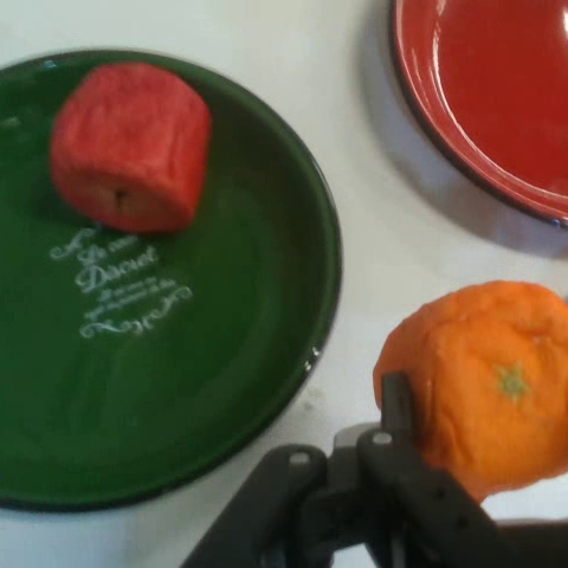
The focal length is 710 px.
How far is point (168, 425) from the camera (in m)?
0.34
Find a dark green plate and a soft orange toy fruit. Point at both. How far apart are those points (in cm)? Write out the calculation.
Dark green plate: pixel (134, 373), depth ≈ 34.2 cm
Soft orange toy fruit: pixel (495, 355), depth ≈ 16.7 cm
Difference across the image ≈ 14.3 cm
Depth difference = 34.2 − 16.7 = 17.5 cm
Distance = √(difference across the image² + depth difference²) = √(14.3² + 17.5²) = 22.6 cm
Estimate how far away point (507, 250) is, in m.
0.39
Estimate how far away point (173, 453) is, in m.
0.32
